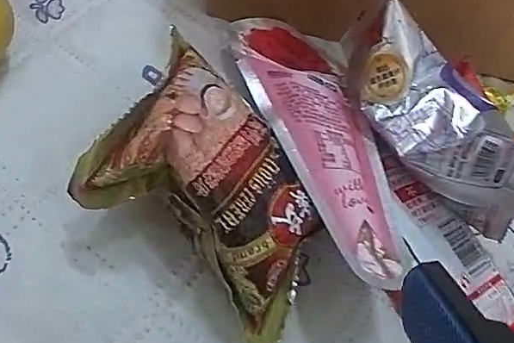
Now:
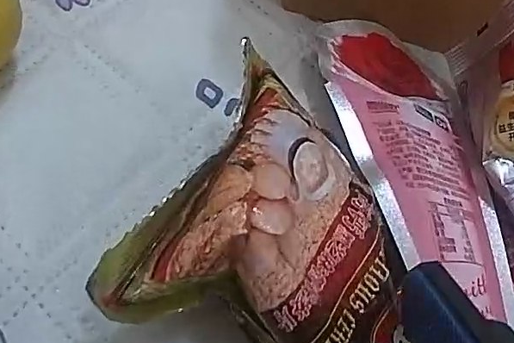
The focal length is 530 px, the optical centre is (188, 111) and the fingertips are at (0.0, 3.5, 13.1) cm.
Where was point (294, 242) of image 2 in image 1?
[204, 139]
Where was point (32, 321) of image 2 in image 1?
[27, 229]
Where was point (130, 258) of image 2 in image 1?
[96, 161]
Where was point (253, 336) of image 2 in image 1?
[187, 227]
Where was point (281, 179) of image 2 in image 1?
[195, 104]
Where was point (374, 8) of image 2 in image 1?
[277, 9]
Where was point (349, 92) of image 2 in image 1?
[254, 66]
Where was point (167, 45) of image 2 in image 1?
[120, 43]
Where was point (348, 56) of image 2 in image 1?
[254, 42]
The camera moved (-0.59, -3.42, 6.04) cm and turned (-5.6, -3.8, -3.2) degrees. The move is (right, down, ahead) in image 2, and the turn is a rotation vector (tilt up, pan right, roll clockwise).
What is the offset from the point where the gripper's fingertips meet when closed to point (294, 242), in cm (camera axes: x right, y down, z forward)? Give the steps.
Match in image 1: (204, 139)
Lens distortion: small
Corrected for the turn = (204, 139) rotated by (5.6, 3.8, 3.2) degrees = (239, 89)
Disparity in y = 89 - 242 = -153 px
Pixels from centre = 89 - 111 = -22 px
Depth = (focal length * move down - pixels from centre * move ahead) / disparity = (530 * (-3.42) - (-22) * 6.04) / (-153) = (-1812.6 - (-132.88)) / (-153) = -1679.72 / (-153) = 11.0 cm
Right of the camera = (x - centre x) * depth / focal length = (294 - 188) * 11.0 / 530 = 2.2 cm
Down from the camera = (y - centre y) * depth / focal length = (242 - 111) * 11.0 / 530 = 2.7 cm
Offset = (right, down, depth) - fingertips = (2.2, 2.7, 11.0) - (0.0, 3.5, 13.1) = (2.2, -0.8, -2.1) cm
Would closing now pinch that exact spot? maybe
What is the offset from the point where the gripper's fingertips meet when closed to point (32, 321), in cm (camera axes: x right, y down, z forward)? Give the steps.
Match in image 1: (27, 229)
Lens distortion: large, but it mostly cancels out here
Corrected for the turn = (27, 229) rotated by (5.6, 3.8, 3.2) degrees = (62, 166)
Disparity in y = 166 - 321 = -155 px
Pixels from centre = 166 - 111 = 55 px
Depth = (focal length * move down - pixels from centre * move ahead) / disparity = (530 * (-3.42) - 55 * 6.04) / (-155) = (-1812.6 - 332.2) / (-155) = -2144.8 / (-155) = 13.8 cm
Right of the camera ≈ -4.4 cm
Down from the camera ≈ 6.0 cm
Offset = (right, down, depth) - fingertips = (-4.4, 6.0, 13.8) - (0.0, 3.5, 13.1) = (-4.4, 2.5, 0.7) cm
Would closing now pinch that exact spot? no
